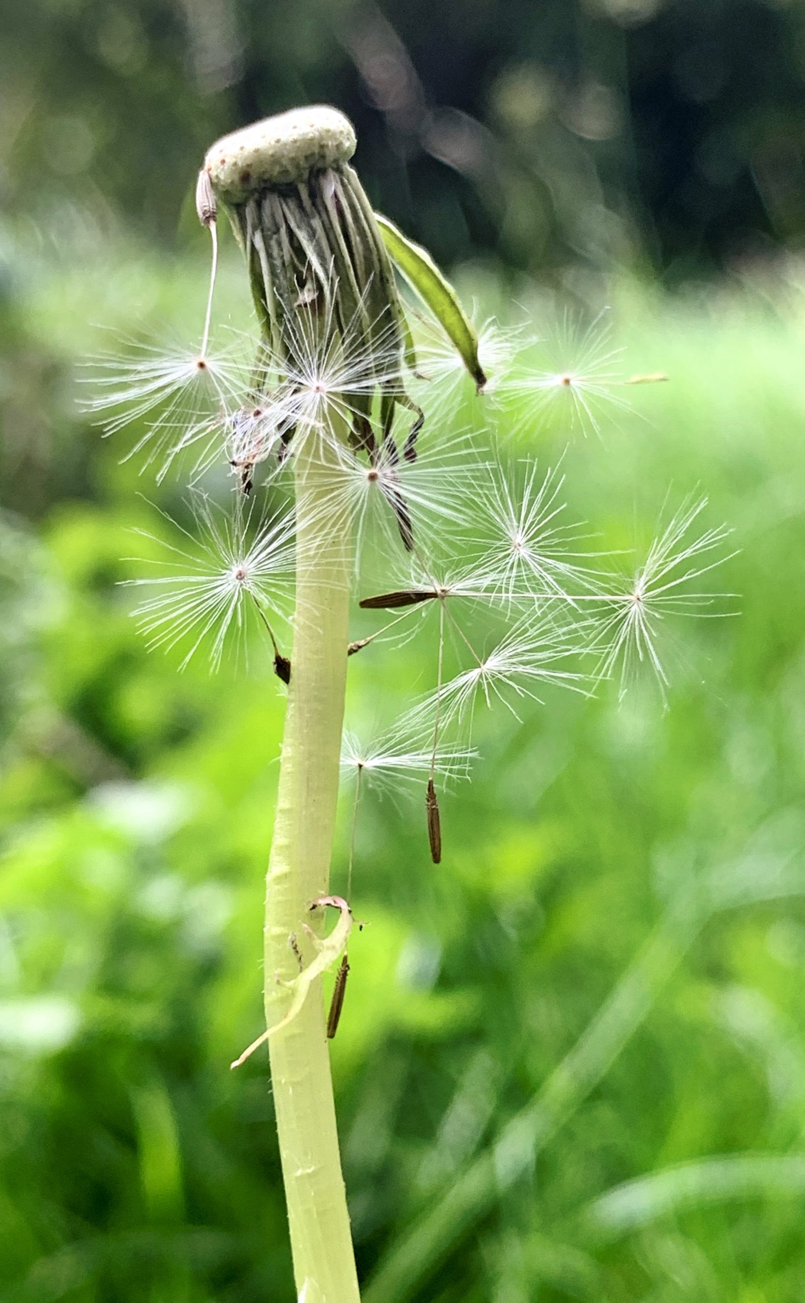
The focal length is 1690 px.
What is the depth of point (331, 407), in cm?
7.2
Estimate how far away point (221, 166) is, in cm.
7.0
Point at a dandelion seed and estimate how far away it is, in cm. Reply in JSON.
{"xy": [658, 597], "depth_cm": 9.0}
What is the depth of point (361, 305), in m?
0.072
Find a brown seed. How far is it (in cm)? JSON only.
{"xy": [433, 822], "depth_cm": 7.6}
